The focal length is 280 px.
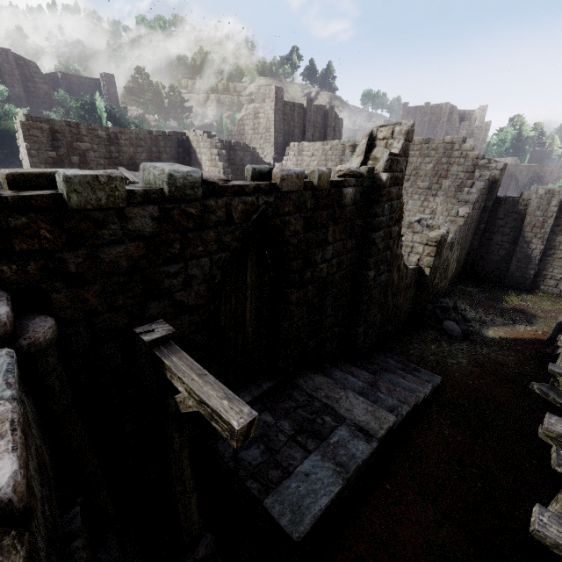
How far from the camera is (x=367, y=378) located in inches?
309

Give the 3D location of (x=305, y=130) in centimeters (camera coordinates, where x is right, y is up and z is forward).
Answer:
(272, 1697, 3166)

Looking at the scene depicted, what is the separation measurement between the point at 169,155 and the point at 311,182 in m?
20.9

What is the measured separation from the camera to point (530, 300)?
656 inches

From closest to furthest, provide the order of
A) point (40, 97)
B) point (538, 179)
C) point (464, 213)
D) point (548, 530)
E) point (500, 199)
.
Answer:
point (548, 530), point (464, 213), point (500, 199), point (40, 97), point (538, 179)

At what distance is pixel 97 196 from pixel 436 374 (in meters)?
11.0

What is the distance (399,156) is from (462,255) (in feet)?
46.2

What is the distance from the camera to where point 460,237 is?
16094mm

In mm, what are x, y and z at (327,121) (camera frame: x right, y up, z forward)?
(5695, 19320, 34062)

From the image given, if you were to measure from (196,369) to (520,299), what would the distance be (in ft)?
65.8

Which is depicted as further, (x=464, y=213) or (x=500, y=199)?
(x=500, y=199)

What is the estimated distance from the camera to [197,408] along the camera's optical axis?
2.24 m

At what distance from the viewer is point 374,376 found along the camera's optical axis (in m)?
7.92

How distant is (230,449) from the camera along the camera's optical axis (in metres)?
5.33

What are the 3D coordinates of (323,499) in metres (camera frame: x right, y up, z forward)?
(0.68, -3.51, 4.52)

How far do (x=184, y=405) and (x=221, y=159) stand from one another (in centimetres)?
2077

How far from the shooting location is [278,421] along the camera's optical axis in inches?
233

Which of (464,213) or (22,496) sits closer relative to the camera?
(22,496)

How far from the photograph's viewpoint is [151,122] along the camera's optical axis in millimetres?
76125

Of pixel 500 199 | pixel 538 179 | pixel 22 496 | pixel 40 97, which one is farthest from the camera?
pixel 538 179

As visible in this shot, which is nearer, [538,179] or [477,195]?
[477,195]

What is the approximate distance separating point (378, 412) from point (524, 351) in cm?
949

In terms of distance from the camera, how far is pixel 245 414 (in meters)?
1.99
